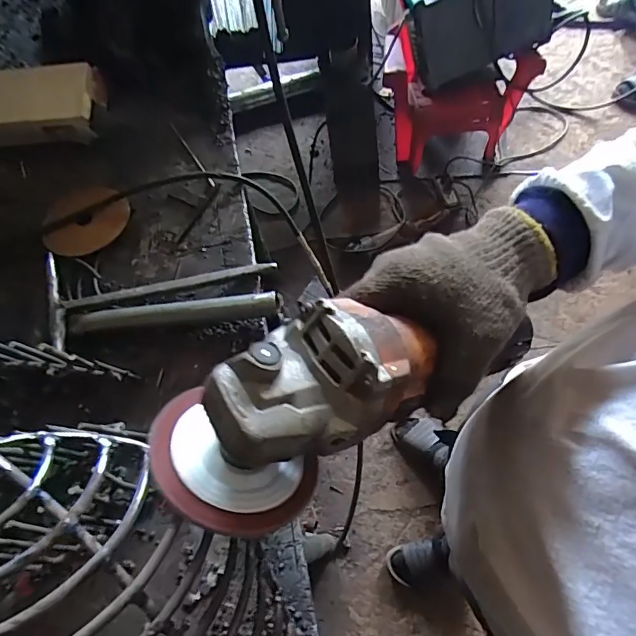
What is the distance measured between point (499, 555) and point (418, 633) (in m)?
1.018

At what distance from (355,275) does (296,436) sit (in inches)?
47.51

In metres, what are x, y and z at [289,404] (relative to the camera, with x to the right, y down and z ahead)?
(-0.013, 0.042, 0.222)

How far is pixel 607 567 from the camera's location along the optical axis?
22.6 cm

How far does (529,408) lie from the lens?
29.9cm

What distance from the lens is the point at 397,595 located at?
3.591 ft

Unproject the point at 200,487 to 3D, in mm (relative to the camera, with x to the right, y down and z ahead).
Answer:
(-60, 88, 238)

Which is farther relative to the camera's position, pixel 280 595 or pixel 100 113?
pixel 100 113

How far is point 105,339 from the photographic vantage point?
1.497 feet

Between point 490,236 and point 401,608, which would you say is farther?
point 401,608

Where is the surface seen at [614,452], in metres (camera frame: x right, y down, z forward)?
(0.164, 0.075, 0.241)

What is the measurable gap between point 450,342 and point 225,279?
0.277 m

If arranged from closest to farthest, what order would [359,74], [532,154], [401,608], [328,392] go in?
1. [328,392]
2. [401,608]
3. [359,74]
4. [532,154]

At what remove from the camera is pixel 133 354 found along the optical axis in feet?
1.501

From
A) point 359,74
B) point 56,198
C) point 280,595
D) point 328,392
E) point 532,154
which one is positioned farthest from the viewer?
point 532,154

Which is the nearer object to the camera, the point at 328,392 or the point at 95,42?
the point at 328,392

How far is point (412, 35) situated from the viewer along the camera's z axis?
1.343m

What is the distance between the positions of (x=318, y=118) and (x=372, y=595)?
1.486 meters

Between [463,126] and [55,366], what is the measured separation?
1.426 m

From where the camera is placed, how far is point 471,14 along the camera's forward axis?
1.296 meters

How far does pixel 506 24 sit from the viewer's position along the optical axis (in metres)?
1.316

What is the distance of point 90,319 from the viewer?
0.456 metres

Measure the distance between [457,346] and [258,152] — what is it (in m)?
1.578
